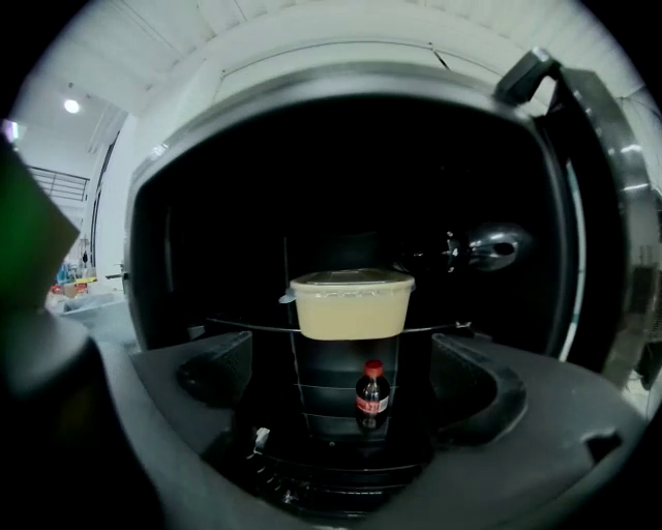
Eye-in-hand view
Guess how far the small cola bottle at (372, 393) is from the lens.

about 0.218 meters

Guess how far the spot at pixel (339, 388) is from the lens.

about 0.354 meters

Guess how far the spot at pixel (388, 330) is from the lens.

about 0.119 meters

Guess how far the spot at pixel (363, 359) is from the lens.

about 0.347 meters

